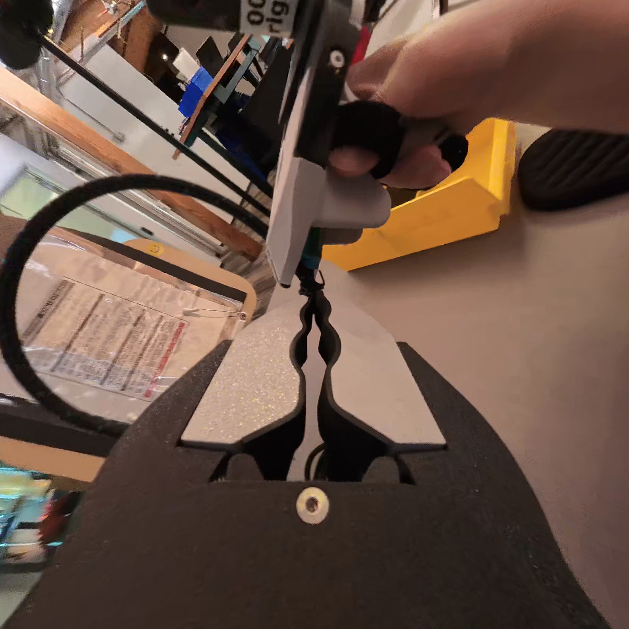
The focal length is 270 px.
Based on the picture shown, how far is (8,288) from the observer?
0.348 ft

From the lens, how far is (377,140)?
0.406 feet

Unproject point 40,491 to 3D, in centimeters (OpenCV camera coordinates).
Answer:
(-452.8, 293.1, 456.5)

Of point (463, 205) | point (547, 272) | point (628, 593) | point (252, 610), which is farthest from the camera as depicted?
point (463, 205)

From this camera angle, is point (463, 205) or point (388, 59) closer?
point (388, 59)

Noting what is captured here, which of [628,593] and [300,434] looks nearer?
[300,434]

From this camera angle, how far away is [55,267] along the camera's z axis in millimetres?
387

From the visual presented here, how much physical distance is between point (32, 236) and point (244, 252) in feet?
10.77

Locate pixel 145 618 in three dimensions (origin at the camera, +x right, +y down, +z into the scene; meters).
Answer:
(-0.023, 0.042, 0.038)

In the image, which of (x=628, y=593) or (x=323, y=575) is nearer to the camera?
(x=323, y=575)

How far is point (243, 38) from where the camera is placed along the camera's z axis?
222.0 cm

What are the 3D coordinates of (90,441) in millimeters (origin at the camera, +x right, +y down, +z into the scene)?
(-285, 162, 352)

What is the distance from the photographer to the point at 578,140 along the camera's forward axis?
298 mm

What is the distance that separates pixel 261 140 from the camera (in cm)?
280.0

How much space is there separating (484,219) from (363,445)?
14.20 inches

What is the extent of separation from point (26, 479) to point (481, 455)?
279.38 inches

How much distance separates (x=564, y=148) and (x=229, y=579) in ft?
1.50

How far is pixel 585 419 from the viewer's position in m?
0.21

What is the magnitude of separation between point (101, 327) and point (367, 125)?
1.428 feet

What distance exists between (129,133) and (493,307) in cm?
595.1

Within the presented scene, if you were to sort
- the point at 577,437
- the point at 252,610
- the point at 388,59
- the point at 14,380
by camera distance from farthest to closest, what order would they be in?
the point at 14,380 → the point at 577,437 → the point at 388,59 → the point at 252,610

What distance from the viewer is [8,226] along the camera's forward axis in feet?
1.40

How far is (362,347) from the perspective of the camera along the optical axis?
0.09 metres
